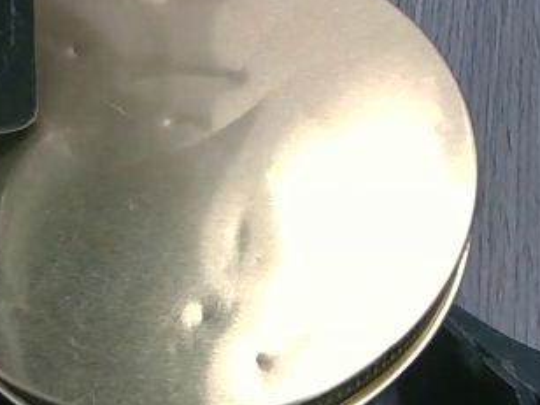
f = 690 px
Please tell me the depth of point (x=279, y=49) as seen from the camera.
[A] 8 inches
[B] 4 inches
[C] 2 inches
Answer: B
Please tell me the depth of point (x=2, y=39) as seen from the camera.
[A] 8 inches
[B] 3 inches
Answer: B
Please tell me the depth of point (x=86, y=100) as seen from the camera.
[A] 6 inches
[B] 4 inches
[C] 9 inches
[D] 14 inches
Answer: B
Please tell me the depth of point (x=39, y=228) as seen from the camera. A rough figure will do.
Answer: 4 inches
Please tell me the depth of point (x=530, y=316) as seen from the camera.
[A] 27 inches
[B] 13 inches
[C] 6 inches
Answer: C
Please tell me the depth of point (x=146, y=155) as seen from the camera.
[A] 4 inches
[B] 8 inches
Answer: A
